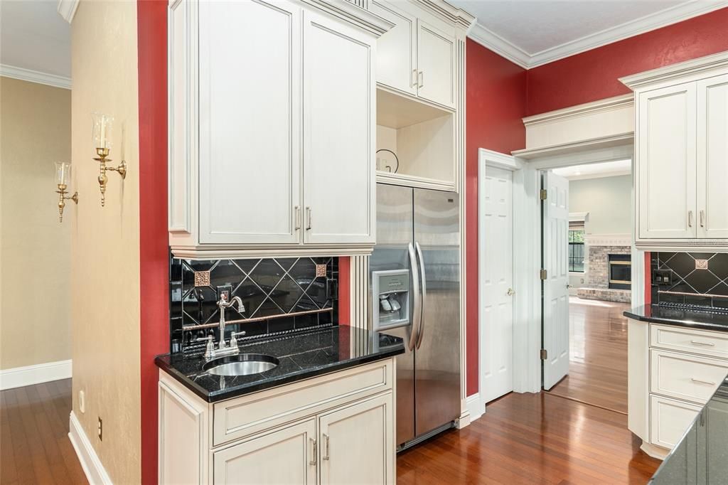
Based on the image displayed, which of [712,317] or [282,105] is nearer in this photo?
[282,105]

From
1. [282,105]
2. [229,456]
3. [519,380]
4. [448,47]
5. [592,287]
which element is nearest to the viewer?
[229,456]

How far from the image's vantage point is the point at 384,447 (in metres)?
2.11

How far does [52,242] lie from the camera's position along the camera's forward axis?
14.6 feet

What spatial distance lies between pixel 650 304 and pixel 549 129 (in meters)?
1.69

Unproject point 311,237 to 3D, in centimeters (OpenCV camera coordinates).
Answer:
(-25, -3, 205)

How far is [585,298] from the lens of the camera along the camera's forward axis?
10766 millimetres

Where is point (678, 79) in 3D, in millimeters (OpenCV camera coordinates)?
(2054, -1065, 2809)

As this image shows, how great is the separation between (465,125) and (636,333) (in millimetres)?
1927

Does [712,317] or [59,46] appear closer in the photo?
[712,317]

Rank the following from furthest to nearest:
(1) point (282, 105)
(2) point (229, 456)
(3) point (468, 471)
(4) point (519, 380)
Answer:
(4) point (519, 380) > (3) point (468, 471) > (1) point (282, 105) > (2) point (229, 456)

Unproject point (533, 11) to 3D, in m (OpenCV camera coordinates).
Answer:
(1.28, -1.74, 3.24)

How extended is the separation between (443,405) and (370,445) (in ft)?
3.98

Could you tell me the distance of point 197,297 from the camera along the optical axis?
2100 mm

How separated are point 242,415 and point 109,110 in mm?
1754

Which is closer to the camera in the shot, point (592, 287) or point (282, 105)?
point (282, 105)

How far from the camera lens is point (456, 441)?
120 inches

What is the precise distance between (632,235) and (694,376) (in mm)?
998

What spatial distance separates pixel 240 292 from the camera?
7.39ft

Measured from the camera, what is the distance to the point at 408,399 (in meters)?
2.83

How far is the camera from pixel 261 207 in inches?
74.4

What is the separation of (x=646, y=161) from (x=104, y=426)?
3.78m

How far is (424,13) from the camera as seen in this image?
3.05 meters
